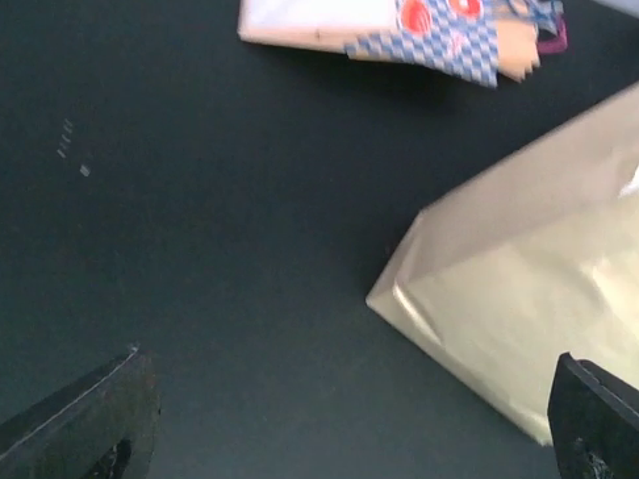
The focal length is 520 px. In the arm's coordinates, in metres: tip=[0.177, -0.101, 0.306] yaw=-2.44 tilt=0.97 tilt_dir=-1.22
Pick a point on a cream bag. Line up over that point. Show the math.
Cream bag: at (597, 245)
Where the gripper would land: (156, 426)
Offset right in the picture ≈ 0.153 m
Offset up in the picture ≈ 0.075 m
Picture right, in the arm's axes = (cos(yaw), sin(yaw)) = (cos(-2.44), sin(-2.44)) = (-0.764, -0.645)
Picture up, in the arm's axes = (-sin(yaw), cos(yaw)) = (0.645, -0.764)
Move = offset right × picture right + offset up × picture up = 0.153 × (-0.764, -0.645) + 0.075 × (0.645, -0.764) = (-0.069, -0.156) m
Target = tip + move = (0.177, -0.101) + (-0.069, -0.156) = (0.108, -0.257) m
Distance to move = √((-0.069)² + (-0.156)²) = 0.171 m
Lined up before the move (within 0.02 m)? 0.171 ≥ 0.02, so no
